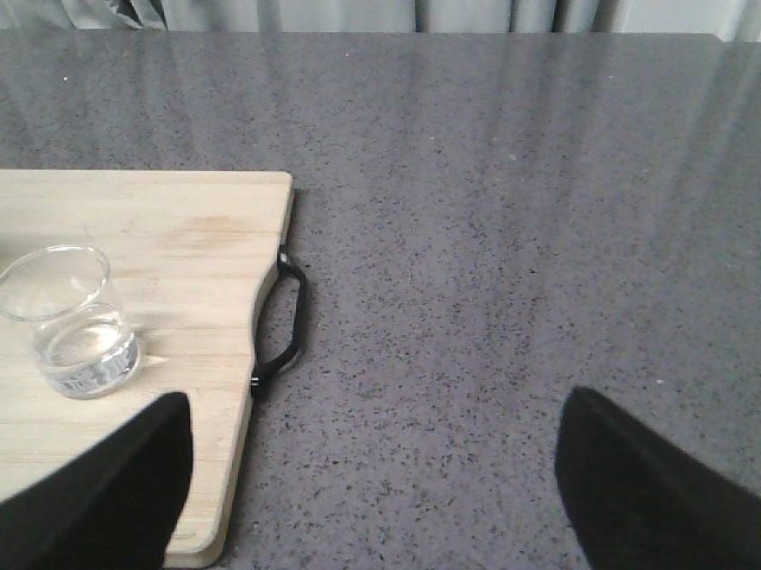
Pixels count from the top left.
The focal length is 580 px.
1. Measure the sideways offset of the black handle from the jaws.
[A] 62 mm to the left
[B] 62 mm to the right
[A]
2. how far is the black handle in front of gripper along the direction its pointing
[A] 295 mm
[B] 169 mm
[B]
